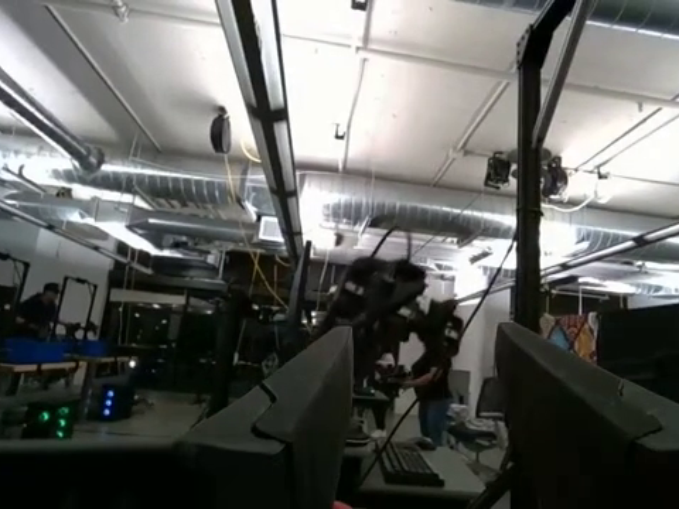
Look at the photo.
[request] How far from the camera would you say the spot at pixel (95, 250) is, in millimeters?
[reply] Close to 5671 mm.
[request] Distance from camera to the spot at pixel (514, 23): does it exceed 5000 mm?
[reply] nope
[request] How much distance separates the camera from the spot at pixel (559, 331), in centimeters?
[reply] Roughly 391.5 cm.
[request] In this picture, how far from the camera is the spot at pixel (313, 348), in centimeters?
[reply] It's roughly 9.0 cm from the lens.
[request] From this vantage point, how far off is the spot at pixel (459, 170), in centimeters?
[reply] It's roughly 406.2 cm from the lens.
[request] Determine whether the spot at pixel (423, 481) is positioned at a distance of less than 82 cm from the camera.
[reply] nope
